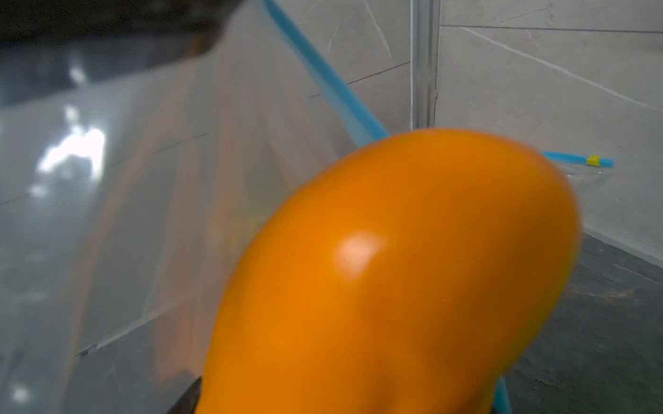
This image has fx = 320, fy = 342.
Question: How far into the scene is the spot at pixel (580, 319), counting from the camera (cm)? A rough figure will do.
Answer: 33 cm

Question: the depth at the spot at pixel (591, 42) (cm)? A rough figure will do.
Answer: 37 cm

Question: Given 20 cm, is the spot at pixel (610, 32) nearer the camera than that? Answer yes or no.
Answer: no

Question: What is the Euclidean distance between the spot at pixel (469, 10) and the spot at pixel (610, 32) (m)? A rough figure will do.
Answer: 0.19 m

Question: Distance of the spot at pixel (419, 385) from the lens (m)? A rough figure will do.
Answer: 0.06 m

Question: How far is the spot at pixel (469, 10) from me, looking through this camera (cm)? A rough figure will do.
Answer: 48 cm

